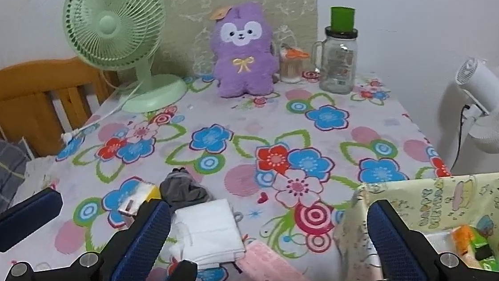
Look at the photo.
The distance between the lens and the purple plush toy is 0.572 m.
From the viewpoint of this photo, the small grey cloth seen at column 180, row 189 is 0.323 m away.
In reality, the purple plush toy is 0.127 m wide.
